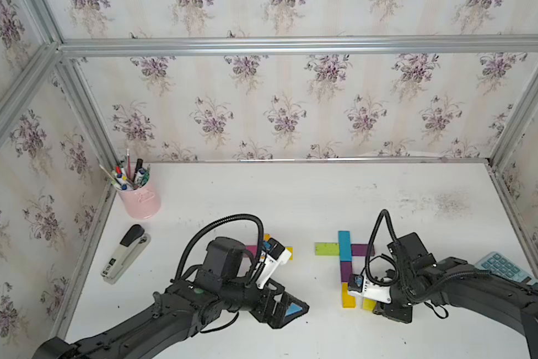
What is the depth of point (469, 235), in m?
1.076
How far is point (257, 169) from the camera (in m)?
1.265
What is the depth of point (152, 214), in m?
1.111
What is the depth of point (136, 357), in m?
0.504
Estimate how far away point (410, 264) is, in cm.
74.6
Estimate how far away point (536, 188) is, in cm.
111.0
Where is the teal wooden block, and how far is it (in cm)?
(344, 237), 105.7 cm
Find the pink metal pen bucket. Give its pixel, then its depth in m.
(144, 202), 1.047 m
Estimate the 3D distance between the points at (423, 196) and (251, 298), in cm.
64.8
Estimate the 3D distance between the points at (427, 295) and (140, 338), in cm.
44.7
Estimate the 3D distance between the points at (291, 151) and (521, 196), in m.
0.693
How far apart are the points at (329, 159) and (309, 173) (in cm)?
8.0
